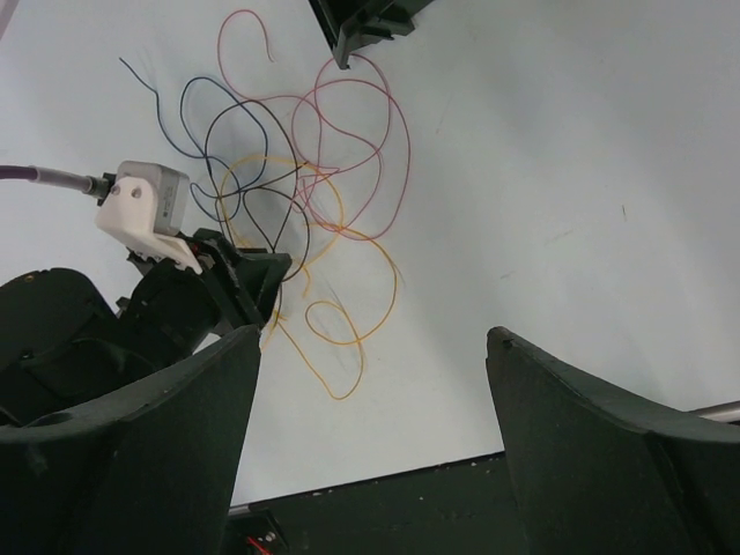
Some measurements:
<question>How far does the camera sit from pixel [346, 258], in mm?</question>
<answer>That's 453 mm.</answer>
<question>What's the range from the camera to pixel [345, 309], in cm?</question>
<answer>Maybe 47.5 cm.</answer>
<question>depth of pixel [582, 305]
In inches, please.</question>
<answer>I'd estimate 14.6 in.</answer>
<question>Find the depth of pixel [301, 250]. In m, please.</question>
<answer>Estimated at 0.473 m.</answer>
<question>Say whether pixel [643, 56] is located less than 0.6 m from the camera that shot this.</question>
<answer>yes</answer>
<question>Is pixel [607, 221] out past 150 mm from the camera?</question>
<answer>yes</answer>
